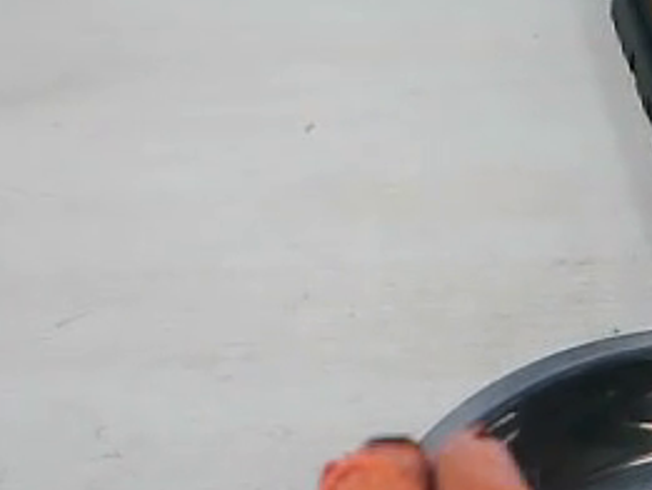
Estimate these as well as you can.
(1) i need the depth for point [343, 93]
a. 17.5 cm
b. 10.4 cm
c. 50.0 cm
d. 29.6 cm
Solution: c
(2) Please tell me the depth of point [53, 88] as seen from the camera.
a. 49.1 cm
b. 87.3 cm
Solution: a
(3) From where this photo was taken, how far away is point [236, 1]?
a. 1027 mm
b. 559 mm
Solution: b
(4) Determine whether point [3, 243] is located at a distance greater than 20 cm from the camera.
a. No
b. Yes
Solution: b
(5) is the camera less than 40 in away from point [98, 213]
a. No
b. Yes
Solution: b
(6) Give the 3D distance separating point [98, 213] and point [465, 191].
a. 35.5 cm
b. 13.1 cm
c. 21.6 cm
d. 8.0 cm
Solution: b
